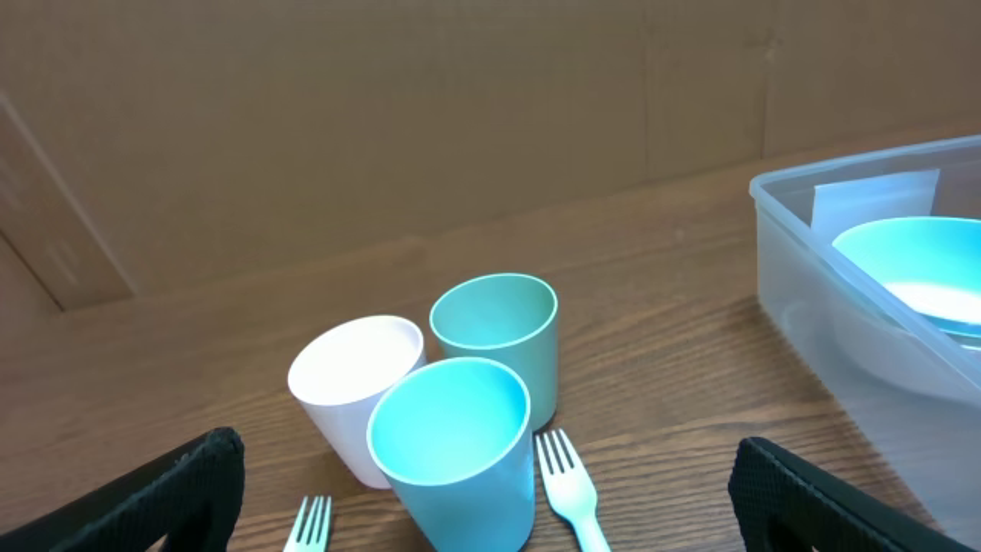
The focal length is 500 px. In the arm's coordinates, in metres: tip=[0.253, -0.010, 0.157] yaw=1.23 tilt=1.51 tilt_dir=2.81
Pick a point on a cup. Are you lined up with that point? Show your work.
Cup: pixel (353, 362)
Going straight down, the gripper lands: below the picture
Error right in the picture ≈ -0.104 m
Error up in the picture ≈ 0.170 m
Picture right, in the arm's axes = (cos(yaw), sin(yaw)) = (cos(1.23), sin(1.23)) = (0.334, 0.942)
Picture up, in the arm's axes = (-sin(yaw), cos(yaw)) = (-0.942, 0.334)
Move = error right × picture right + error up × picture up = -0.104 × (0.334, 0.942) + 0.170 × (-0.942, 0.334) = (-0.195, -0.041) m
Target = tip + move = (0.253, -0.010) + (-0.195, -0.041) = (0.058, -0.051) m
Distance to move = √((-0.195)² + (-0.041)²) = 0.199 m
Lined up (within 0.02 m)? 0.199 ≥ 0.02, so no
